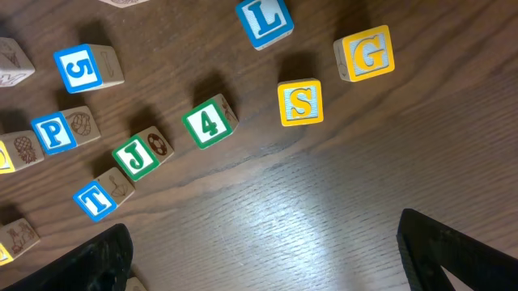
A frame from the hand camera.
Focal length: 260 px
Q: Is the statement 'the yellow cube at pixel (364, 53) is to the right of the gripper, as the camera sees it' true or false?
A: true
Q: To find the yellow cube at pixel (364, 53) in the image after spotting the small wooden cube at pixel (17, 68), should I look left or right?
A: right
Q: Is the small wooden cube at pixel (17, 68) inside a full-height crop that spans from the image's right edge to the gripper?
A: no
